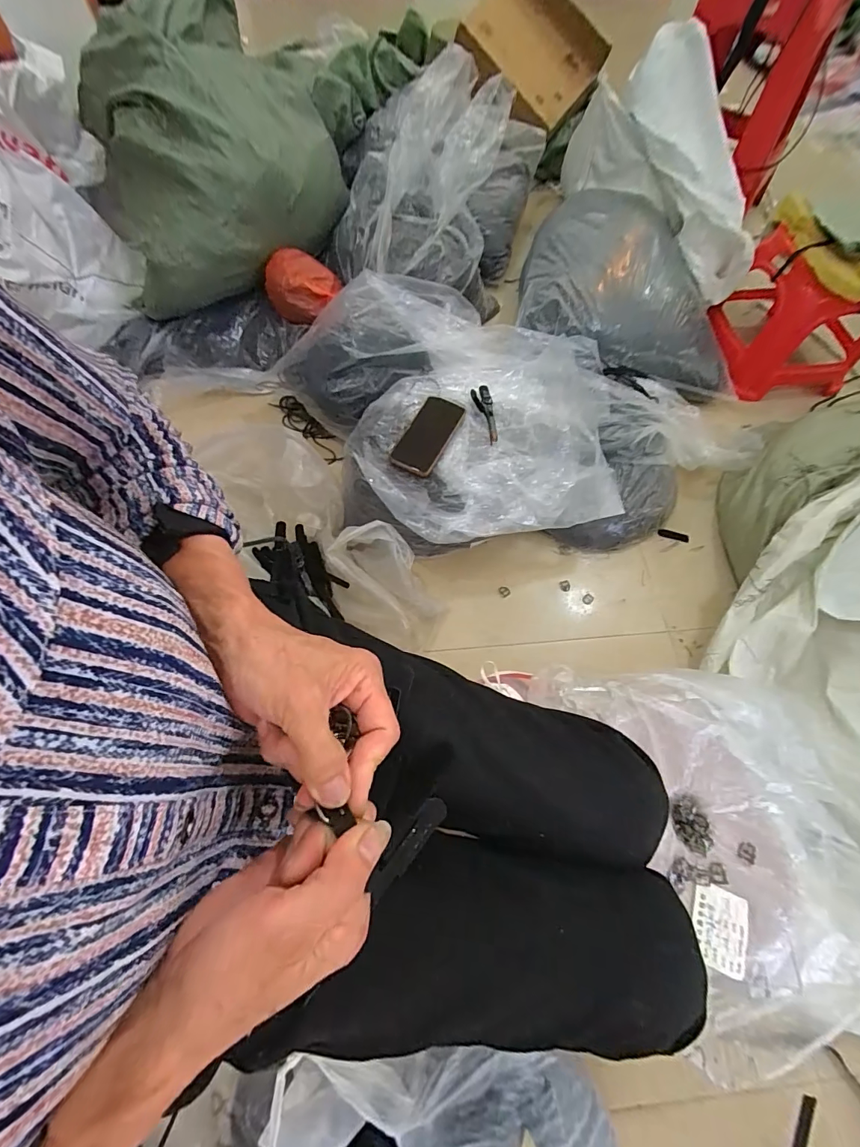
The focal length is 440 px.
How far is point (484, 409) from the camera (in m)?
0.802
